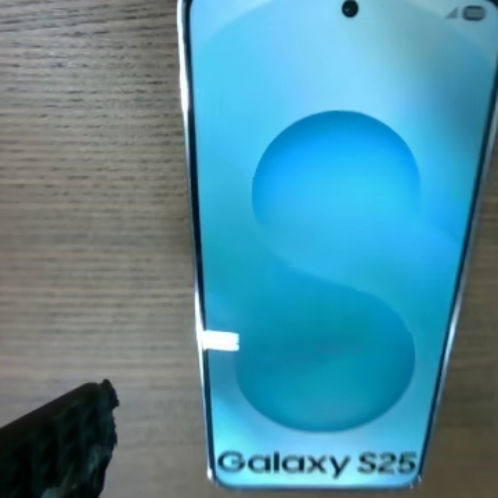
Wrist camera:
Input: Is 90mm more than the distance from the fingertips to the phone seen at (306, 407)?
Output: Yes
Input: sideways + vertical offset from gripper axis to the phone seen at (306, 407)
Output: 2mm left and 28mm down
